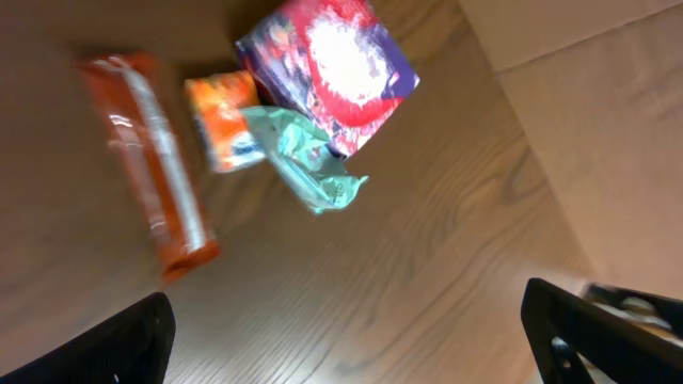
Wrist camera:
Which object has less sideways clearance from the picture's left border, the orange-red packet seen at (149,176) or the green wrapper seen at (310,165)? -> the orange-red packet
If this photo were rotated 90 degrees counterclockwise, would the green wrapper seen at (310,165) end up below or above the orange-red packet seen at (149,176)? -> above
